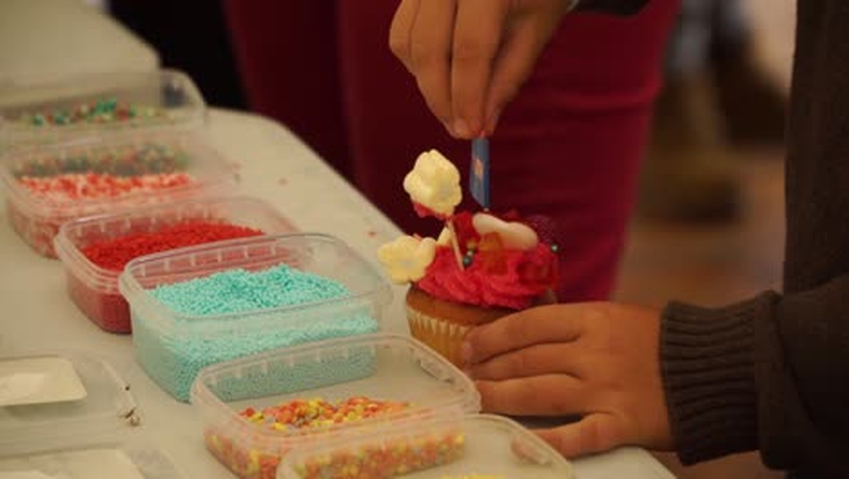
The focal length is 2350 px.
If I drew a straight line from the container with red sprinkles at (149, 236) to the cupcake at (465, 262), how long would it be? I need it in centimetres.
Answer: 18.4 centimetres
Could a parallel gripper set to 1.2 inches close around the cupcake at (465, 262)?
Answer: no
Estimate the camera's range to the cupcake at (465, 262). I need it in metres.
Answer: 1.077 metres
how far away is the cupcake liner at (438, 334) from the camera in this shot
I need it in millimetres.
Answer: 1075 millimetres
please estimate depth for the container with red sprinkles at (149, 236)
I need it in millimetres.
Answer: 1175 millimetres
